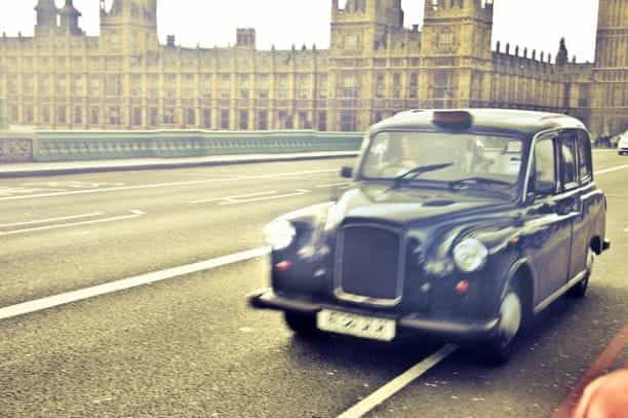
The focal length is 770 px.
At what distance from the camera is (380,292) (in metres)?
5.00

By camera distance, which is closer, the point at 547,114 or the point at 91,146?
the point at 547,114

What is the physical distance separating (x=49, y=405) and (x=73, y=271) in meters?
3.83

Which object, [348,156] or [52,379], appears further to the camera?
[348,156]

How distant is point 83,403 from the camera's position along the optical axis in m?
4.43

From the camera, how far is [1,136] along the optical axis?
24.2 meters

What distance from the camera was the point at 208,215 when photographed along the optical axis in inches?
512

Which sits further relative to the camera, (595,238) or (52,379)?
(595,238)

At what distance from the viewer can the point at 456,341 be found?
4.86 meters

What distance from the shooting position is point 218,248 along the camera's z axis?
9680 millimetres

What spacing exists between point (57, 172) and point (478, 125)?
18.4 metres

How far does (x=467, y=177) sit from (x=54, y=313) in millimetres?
3504

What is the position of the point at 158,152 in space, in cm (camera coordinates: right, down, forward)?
(-598, -217, 2978)

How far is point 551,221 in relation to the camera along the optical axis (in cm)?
600

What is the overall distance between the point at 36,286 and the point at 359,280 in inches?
147

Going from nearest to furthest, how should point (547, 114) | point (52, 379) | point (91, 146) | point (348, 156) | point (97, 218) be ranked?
point (52, 379) < point (547, 114) < point (97, 218) < point (91, 146) < point (348, 156)

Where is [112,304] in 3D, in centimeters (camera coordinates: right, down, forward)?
(-174, 82, 669)

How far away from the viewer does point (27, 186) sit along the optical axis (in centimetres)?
1827

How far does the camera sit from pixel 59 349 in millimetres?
5398

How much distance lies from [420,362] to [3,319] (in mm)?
3282

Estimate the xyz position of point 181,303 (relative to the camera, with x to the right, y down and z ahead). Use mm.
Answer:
(-1163, 826, 6773)

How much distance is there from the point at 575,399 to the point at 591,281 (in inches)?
147

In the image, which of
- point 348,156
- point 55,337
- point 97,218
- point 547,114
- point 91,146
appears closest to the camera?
point 55,337
